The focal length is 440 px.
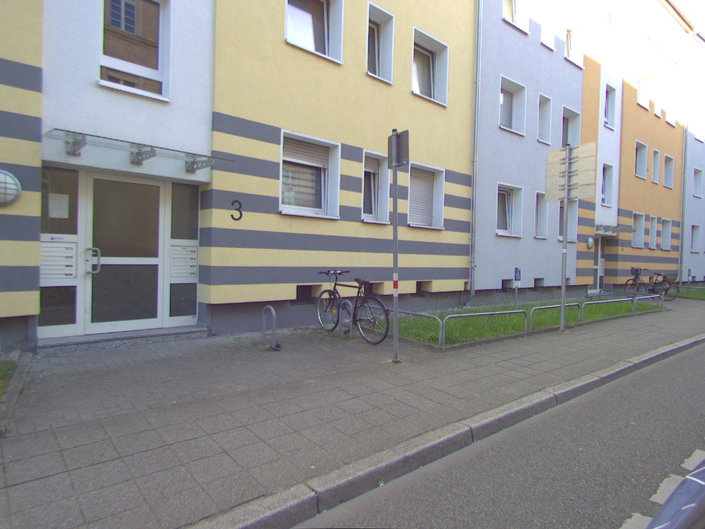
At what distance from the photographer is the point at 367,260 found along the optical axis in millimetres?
8629

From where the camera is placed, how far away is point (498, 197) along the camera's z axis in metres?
11.6

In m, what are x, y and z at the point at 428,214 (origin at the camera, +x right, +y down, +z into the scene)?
(1.79, -1.13, 10.29)

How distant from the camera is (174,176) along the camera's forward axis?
6.23m

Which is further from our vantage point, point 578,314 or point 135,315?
point 578,314

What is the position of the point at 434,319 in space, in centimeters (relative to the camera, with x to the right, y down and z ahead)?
(148, 96, 794)

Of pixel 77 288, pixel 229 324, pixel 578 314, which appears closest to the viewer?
pixel 77 288

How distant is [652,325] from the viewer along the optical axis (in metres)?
9.53

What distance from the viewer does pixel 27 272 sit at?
5.02 m

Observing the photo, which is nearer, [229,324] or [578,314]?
[229,324]

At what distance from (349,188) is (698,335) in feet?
24.2

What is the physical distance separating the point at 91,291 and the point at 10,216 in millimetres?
1319

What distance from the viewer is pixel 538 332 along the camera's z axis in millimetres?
7991

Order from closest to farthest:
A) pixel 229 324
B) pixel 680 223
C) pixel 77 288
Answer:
pixel 77 288, pixel 229 324, pixel 680 223

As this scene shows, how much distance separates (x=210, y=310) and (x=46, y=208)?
247cm

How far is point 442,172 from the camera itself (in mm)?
10228

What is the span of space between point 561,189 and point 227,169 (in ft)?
21.0

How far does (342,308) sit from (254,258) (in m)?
1.60

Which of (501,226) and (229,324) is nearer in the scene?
(229,324)

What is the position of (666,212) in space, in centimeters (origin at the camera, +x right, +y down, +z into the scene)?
(1391, -223, 1949)

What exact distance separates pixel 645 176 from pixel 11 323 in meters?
20.9

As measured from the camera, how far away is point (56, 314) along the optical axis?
573 cm

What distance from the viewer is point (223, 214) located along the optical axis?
21.7 ft
